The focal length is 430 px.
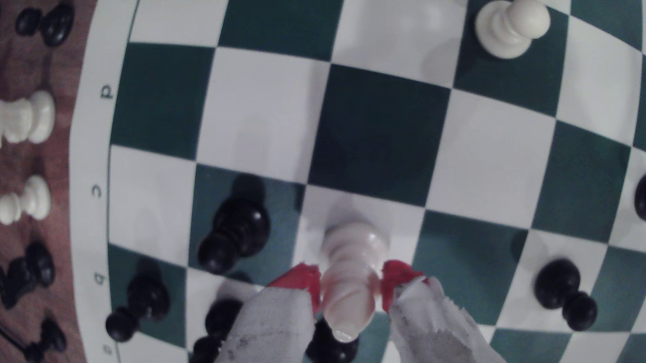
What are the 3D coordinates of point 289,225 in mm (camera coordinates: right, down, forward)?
(-11, 14, 133)

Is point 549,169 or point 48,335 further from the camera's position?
point 48,335

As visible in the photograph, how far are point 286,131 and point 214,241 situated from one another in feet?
0.13

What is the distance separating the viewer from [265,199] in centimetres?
13.3

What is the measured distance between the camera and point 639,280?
0.12 m

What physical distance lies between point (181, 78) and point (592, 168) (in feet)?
0.46

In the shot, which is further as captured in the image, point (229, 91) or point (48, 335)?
point (48, 335)

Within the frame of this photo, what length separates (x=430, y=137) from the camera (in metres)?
0.12

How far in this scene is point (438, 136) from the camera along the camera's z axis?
4.84 inches

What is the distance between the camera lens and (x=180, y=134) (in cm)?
13.2

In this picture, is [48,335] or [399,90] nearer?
[399,90]

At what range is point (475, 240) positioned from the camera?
12.8 cm

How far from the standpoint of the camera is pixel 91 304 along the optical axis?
0.496 ft

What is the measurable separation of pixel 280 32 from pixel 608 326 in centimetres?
16.7

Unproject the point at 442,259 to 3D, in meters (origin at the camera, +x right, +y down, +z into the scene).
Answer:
(0.038, 0.025, 0.130)

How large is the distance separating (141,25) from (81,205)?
0.07 meters

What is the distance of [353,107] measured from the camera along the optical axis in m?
0.12

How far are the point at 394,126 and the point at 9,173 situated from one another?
0.572 feet

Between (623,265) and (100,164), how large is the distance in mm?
202

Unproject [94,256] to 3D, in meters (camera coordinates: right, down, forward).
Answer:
(-0.093, 0.030, 0.146)

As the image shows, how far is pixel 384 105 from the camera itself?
0.12 meters
